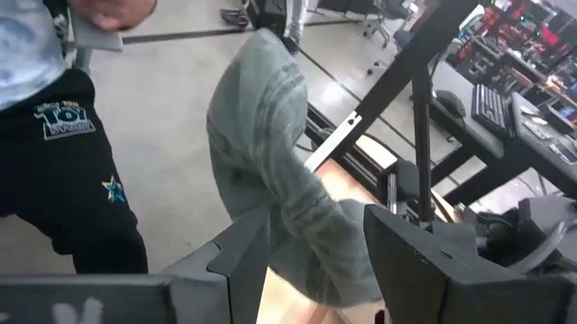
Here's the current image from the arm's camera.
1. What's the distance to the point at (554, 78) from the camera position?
117.4 inches
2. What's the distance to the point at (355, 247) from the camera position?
5.0 inches
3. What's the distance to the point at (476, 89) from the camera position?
47.9 inches
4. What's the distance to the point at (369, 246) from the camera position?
3.9 inches
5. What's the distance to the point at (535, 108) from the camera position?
46.9 inches
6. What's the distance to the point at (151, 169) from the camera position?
53.3 inches
